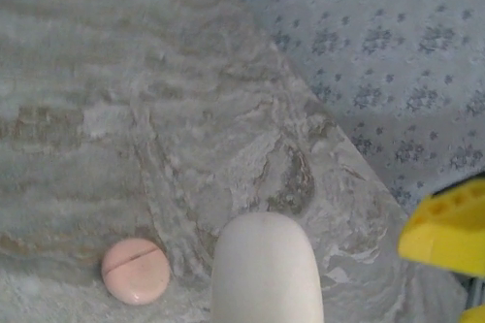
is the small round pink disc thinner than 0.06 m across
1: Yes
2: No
1
